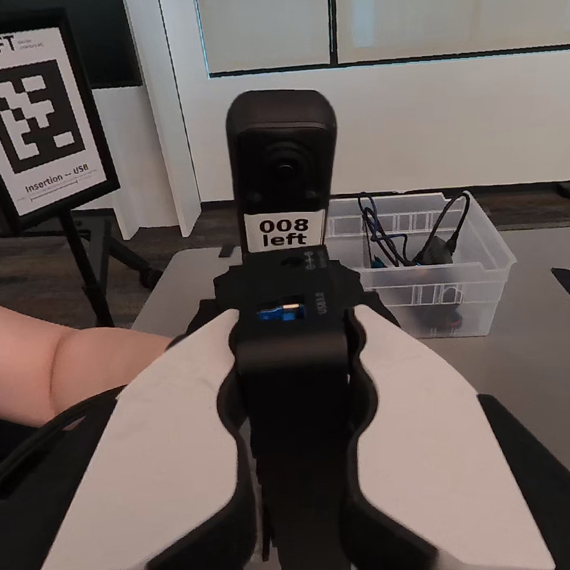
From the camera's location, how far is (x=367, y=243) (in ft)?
2.186

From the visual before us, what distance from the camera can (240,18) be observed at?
8.837 ft

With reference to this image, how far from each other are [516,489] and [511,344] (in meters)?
0.494

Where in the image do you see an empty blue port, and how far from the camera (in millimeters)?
(281, 315), 113 millimeters

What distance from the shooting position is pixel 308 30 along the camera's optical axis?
2692 mm

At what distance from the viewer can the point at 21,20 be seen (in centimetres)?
81.5

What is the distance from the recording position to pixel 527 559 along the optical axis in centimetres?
5.8

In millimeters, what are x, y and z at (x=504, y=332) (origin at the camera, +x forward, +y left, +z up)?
(526, -260, -60)

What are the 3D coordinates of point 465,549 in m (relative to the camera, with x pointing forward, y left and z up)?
(0.060, -0.026, -0.037)

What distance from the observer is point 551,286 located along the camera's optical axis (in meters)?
0.602

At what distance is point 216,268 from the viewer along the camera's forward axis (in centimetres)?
74.6

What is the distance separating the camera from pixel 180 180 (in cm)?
279.3
